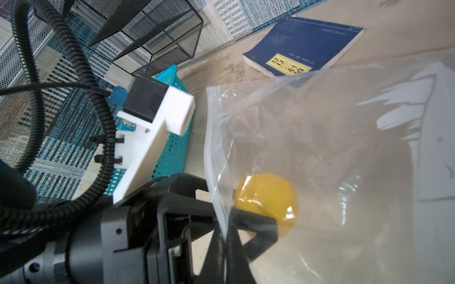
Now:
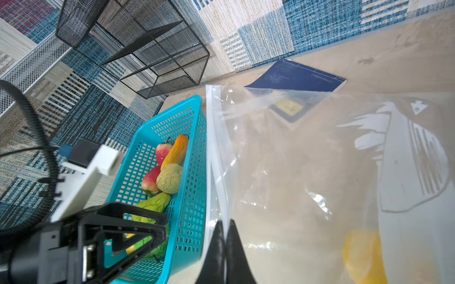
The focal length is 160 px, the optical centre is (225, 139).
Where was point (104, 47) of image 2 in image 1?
[91, 26]
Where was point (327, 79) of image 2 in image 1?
[340, 31]
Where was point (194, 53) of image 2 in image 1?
[187, 23]
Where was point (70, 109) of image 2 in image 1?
[65, 97]
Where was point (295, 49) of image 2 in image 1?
[300, 4]
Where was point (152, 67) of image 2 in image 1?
[145, 45]
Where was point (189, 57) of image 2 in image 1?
[182, 28]
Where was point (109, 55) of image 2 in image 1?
[96, 34]
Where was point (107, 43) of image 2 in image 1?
[94, 21]
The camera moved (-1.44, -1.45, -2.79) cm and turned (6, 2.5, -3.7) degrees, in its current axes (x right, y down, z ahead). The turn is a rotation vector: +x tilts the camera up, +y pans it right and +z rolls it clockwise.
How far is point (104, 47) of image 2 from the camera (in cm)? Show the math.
In image 1: (91, 26)
Lens distortion: small, but non-square pixels can throw off triangulation
Estimated depth ~ 64.7 cm
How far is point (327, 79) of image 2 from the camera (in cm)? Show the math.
In image 1: (340, 31)
Lens distortion: small, but non-square pixels can throw off triangulation
Estimated depth ~ 32.0 cm
